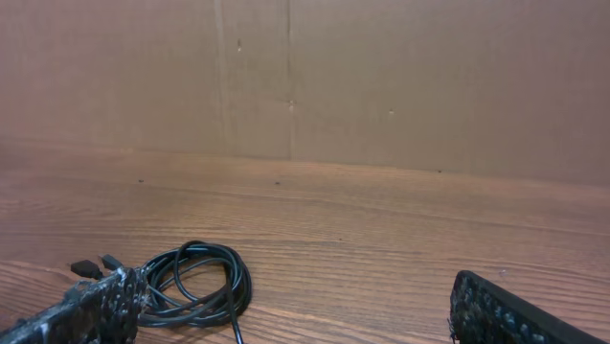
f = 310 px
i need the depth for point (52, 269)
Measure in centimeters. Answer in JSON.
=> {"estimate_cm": 36}
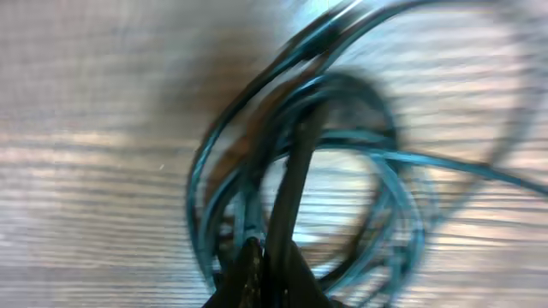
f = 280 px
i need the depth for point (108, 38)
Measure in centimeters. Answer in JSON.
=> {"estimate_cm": 11}
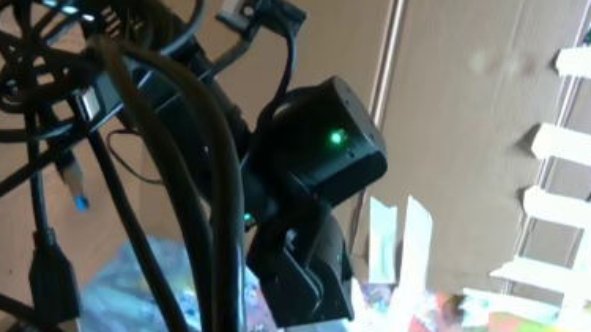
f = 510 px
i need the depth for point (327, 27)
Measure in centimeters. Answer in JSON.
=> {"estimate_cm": 92}
